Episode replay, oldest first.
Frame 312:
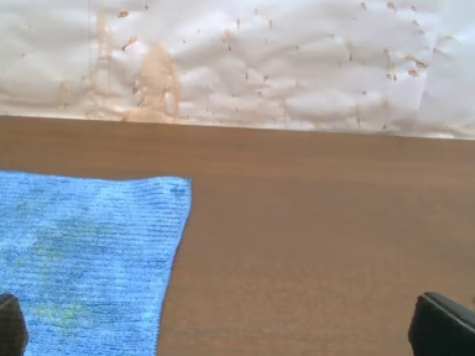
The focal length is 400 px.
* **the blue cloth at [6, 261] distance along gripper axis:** 19.0 cm.
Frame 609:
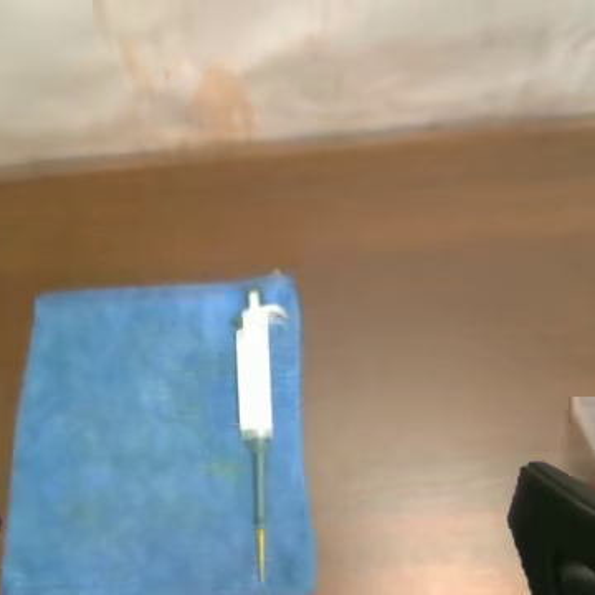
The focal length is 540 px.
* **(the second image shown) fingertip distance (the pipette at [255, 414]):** 41.1 cm.
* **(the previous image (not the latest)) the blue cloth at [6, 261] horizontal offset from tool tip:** 18.6 cm to the left.
